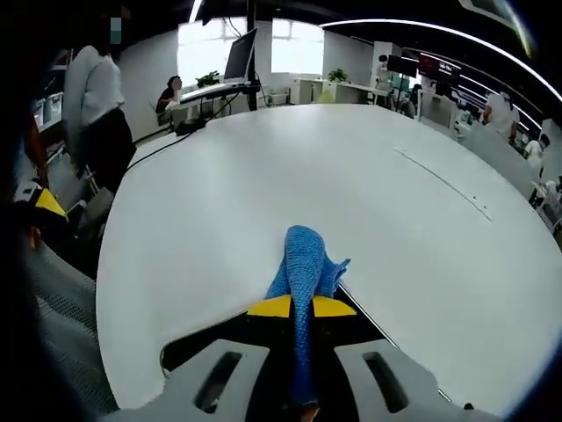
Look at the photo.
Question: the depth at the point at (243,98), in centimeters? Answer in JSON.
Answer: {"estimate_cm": 227}

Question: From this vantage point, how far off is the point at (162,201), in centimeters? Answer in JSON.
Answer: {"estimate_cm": 21}

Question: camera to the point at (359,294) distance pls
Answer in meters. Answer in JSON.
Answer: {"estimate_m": 0.13}

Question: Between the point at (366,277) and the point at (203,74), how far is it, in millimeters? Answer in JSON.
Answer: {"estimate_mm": 4479}

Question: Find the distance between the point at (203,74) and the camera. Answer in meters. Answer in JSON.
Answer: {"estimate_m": 2.80}

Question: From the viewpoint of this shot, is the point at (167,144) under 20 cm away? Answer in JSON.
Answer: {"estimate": false}

